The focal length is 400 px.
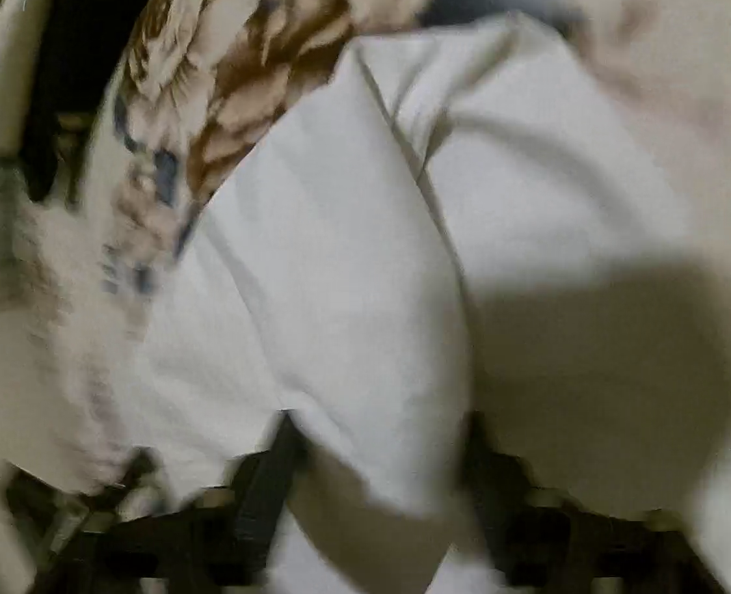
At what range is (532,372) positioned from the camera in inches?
4.63

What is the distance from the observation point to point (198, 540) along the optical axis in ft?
0.199

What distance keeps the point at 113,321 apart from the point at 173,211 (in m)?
0.197

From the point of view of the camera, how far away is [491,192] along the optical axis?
11.0 cm

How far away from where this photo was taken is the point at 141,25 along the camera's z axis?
23.7 centimetres

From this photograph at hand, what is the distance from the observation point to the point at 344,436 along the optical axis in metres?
0.121

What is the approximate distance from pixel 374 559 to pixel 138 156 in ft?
1.001

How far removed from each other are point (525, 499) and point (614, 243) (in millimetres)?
73

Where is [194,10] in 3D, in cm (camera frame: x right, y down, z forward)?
(-11.1, -18.5, 18.9)

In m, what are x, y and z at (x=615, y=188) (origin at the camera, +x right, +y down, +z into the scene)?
(0.068, -0.030, 0.090)

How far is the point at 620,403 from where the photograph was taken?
10.1 centimetres

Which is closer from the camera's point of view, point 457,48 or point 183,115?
point 457,48

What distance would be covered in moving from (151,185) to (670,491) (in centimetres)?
33.6

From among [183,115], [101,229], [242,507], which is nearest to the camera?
[242,507]

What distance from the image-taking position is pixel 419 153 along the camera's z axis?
0.383ft

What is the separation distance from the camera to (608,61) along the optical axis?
84 millimetres

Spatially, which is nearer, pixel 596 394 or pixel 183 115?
pixel 596 394

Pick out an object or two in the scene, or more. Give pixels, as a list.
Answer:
- cloth (381, 462)
